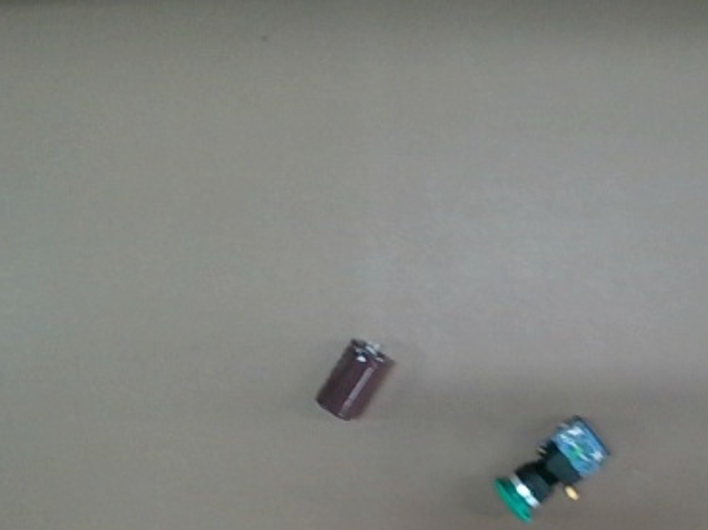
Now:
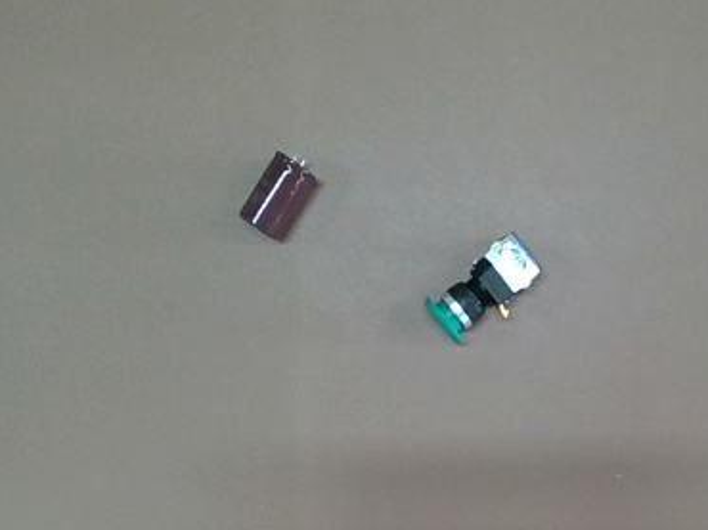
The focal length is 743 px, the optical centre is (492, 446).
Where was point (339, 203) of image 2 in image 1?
[411, 382]
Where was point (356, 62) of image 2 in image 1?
[429, 250]
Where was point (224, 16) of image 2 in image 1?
[303, 208]
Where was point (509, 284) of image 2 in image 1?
[576, 467]
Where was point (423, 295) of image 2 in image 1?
[492, 475]
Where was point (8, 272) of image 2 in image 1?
[99, 443]
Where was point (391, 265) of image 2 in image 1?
[460, 443]
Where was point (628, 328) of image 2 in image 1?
[694, 507]
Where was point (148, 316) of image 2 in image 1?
[227, 486]
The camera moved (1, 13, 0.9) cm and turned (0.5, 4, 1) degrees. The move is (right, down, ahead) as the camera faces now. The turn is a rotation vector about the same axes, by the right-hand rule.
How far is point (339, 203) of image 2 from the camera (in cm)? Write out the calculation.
Same point in image 1: (411, 382)
Lens distortion: small
Corrected for the turn = (411, 382) rotated by (-0.5, -4, -1) degrees = (357, 390)
Shift in y = 390 - 203 = 187 px
Pixels from centre = 390 - 446 = -56 px
Depth = (focal length * move down - pixels from centre * move ahead) / shift = (743 * 13 - (-56) * 0.9) / 187 = (9659 - (-50.4)) / 187 = 9709.4 / 187 = 51.9 cm
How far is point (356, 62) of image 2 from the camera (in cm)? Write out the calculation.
Same point in image 1: (429, 250)
Lens distortion: small
Corrected for the turn = (429, 250) rotated by (-0.5, -4, -1) degrees = (373, 257)
Shift in y = 257 - 62 = 195 px
Pixels from centre = 257 - 446 = -189 px
Depth = (focal length * move down - pixels from centre * move ahead) / shift = (743 * 13 - (-189) * 0.9) / 195 = (9659 - (-170.1)) / 195 = 9829.1 / 195 = 50.4 cm
